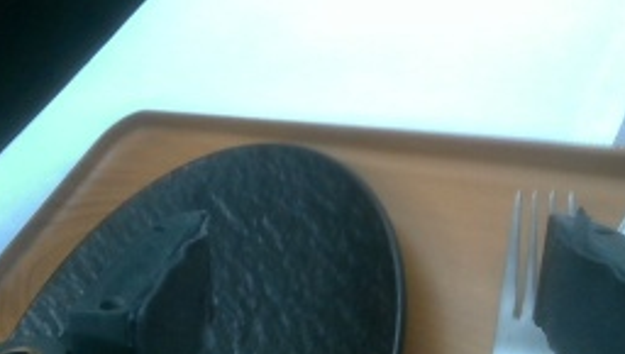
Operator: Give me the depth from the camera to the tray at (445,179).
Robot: Seen from the camera, the tray at (445,179) lies at a depth of 22.1 cm.
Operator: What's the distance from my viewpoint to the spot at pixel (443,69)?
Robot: Looking through the camera, the spot at pixel (443,69) is about 27.5 cm away.
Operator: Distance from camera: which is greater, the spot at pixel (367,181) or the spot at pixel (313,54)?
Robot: In terms of distance to the camera, between the spot at pixel (367,181) and the spot at pixel (313,54) the larger belongs to the spot at pixel (313,54).
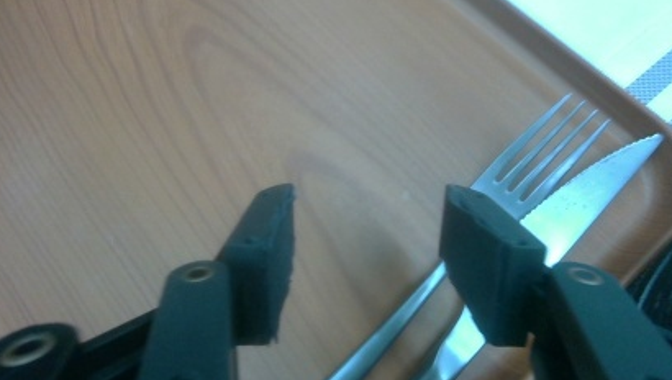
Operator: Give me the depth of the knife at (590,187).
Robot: Seen from the camera, the knife at (590,187) lies at a depth of 13.7 cm.
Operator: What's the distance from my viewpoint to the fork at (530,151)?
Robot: Looking through the camera, the fork at (530,151) is about 15.0 cm away.
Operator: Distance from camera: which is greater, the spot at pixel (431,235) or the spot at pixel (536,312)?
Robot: In terms of distance to the camera, between the spot at pixel (431,235) and the spot at pixel (536,312) the larger belongs to the spot at pixel (431,235).
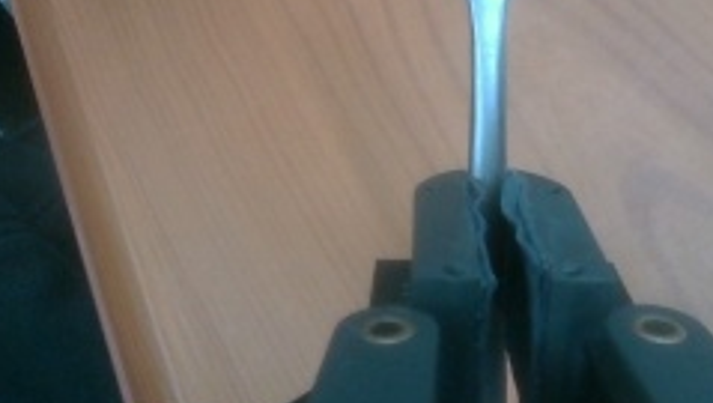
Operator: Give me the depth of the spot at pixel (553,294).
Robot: Seen from the camera, the spot at pixel (553,294) lies at a depth of 7.3 cm.
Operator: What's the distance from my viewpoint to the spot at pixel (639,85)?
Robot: Looking through the camera, the spot at pixel (639,85) is about 17.2 cm away.
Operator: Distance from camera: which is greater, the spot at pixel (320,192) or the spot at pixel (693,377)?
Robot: In terms of distance to the camera, between the spot at pixel (320,192) and the spot at pixel (693,377) the larger belongs to the spot at pixel (320,192).
